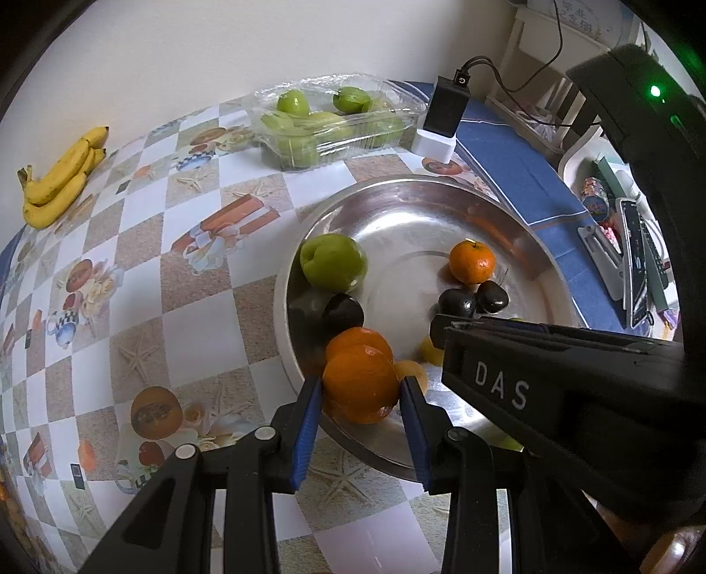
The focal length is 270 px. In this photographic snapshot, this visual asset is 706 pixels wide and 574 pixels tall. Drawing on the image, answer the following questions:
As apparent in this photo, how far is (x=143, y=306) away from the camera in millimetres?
177

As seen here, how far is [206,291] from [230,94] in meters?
0.376

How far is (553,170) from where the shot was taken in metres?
0.324

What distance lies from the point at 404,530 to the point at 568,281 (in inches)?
11.01

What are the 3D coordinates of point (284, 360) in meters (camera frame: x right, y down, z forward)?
(-0.040, 0.028, 0.143)

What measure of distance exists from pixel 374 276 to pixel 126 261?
9.43 inches

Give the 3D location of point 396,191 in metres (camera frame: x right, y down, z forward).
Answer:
(0.033, -0.099, 0.211)

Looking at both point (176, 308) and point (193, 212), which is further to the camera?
point (193, 212)

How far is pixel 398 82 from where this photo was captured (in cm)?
37.3

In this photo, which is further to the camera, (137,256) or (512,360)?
(137,256)

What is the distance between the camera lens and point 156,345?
0.547ft

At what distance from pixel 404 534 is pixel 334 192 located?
11.13 inches

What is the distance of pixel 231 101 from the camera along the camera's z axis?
305 mm

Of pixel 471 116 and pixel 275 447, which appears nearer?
pixel 275 447

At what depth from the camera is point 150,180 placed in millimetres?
232

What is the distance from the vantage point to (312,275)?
0.524ft

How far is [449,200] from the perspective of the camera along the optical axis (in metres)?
0.220
